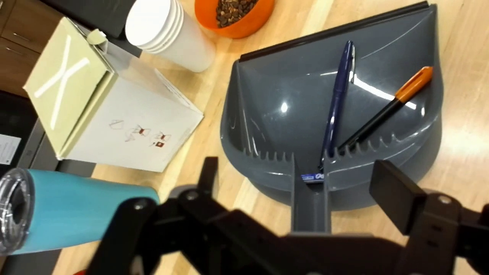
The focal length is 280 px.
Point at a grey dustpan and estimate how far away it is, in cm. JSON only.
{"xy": [275, 99], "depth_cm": 35.8}
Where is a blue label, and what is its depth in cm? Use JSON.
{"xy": [313, 177], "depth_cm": 29.5}
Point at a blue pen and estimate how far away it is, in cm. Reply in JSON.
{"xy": [338, 99], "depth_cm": 31.0}
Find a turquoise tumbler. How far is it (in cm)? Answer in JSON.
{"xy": [88, 210], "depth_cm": 32.5}
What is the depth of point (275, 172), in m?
0.258
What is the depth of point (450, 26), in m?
0.279
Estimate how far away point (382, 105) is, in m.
0.293
